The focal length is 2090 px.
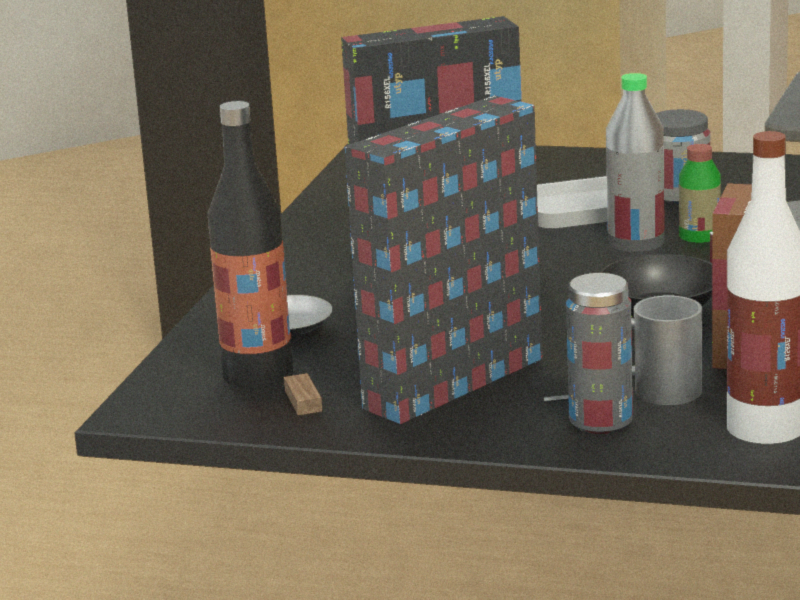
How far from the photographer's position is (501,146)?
2.123 meters

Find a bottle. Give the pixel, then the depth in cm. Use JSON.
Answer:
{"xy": [698, 194], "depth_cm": 252.4}

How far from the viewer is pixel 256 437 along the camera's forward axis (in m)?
2.111

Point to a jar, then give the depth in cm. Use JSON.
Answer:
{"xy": [599, 353], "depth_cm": 203.5}

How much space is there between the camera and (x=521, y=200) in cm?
216.4

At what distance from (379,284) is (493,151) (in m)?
0.182

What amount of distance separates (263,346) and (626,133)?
1.809 feet

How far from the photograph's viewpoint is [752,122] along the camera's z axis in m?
4.774

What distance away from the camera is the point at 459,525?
3.576 m

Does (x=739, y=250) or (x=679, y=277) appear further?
(x=679, y=277)

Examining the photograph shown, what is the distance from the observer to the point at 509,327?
2.200 m

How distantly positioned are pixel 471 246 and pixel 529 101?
5.094ft

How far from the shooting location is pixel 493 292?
2.169m

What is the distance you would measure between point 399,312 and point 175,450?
271 millimetres

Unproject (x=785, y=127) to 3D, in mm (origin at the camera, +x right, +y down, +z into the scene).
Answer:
(741, -331, 4022)

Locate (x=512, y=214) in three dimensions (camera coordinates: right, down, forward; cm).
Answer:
(11.6, -8.8, 216.0)

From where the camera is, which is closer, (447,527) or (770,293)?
(770,293)

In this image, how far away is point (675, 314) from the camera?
7.080 ft

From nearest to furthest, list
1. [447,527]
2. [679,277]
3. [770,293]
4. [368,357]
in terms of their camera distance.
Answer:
[770,293] → [368,357] → [679,277] → [447,527]
